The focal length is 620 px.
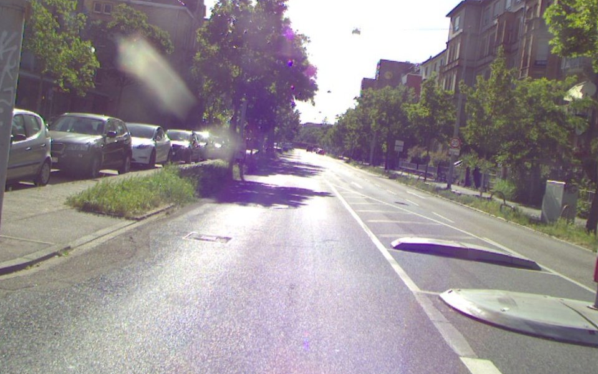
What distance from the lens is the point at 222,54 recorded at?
26.8m

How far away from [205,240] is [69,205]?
301cm

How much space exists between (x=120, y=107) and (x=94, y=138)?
1475 inches

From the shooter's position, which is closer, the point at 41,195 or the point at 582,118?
the point at 41,195

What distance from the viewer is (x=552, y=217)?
68.0ft

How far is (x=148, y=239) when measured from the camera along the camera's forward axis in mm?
8347

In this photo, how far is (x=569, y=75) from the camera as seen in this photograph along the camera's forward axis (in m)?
42.0

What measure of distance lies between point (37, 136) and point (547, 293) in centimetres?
1005

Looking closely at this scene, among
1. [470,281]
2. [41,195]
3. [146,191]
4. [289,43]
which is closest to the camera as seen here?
[470,281]

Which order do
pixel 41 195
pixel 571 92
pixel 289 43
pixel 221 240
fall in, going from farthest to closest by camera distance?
pixel 571 92 → pixel 289 43 → pixel 41 195 → pixel 221 240

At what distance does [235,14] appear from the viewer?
2656 cm

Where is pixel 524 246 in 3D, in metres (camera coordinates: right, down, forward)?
(5.06, 1.27, 13.98)

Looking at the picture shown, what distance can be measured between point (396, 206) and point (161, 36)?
36.4 m

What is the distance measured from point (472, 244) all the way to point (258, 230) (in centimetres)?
481

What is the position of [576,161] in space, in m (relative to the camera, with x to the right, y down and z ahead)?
(16.87, -1.51, 37.63)

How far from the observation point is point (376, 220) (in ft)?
48.0

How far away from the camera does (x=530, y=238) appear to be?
1637cm

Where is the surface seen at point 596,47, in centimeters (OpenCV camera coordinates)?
(816, -370, 1682)

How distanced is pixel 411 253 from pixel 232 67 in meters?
17.5

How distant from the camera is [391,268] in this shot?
847 centimetres

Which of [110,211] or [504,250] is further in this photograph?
[504,250]

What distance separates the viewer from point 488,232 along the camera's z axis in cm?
1592

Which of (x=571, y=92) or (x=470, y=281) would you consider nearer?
(x=470, y=281)
